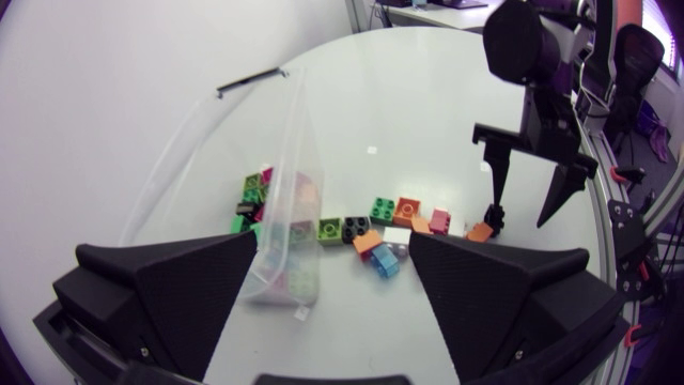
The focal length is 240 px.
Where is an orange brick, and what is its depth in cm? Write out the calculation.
Pixel: (367, 241)
Edge pixels: (356, 250), (381, 238)
Size in pixels = √((381 - 356)² + (250 - 238)²) = 28 px
Real size ≈ 3.3 cm
Depth = focal length × real size / size in pixels = 240 × 3.3 / 28 = 28.3 cm
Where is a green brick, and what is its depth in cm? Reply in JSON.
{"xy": [383, 204], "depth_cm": 32.0}
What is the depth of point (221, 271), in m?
0.07
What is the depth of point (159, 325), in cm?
3.9
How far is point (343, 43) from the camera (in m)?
0.83
